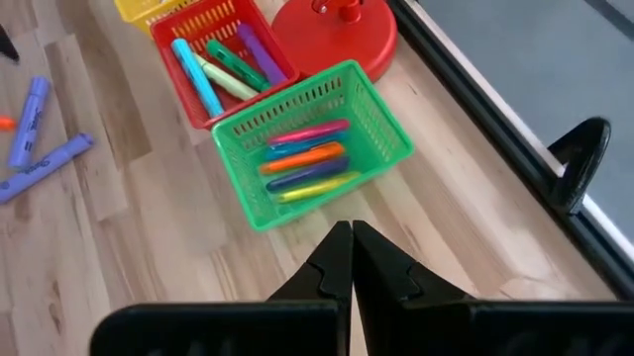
<question>is the point at (552, 125) further away than 300 centimetres from cam
True or false?</question>
<answer>False.</answer>
<question>Distance of the point at (344, 157) from the lens? I need it in cm. Answer in a sentence.</question>
<answer>The point at (344, 157) sits about 32.3 centimetres away.</answer>
<question>Between the point at (412, 292) and the point at (24, 249), which is at greater depth? Answer in a sentence.</question>
<answer>I think the point at (24, 249).</answer>
<question>Distance from the point at (344, 157) to the point at (24, 249)? I need it in cm. Answer in a sentence.</question>
<answer>They're about 34.9 centimetres apart.</answer>
